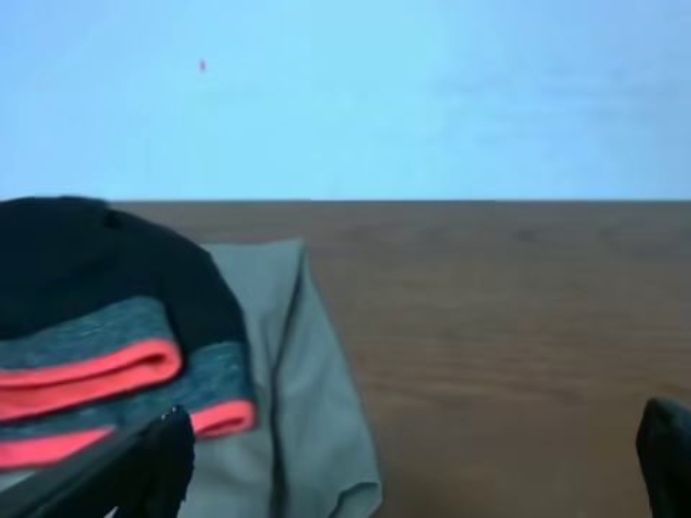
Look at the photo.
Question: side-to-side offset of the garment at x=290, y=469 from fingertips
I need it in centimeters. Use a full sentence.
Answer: For the fingers to line up with the garment at x=290, y=469, the hand should shift 6 cm left.

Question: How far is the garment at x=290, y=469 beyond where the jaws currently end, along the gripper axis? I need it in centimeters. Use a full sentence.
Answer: Measured along the approach axis, the fingertips are short of the garment at x=290, y=469 by 11 cm.

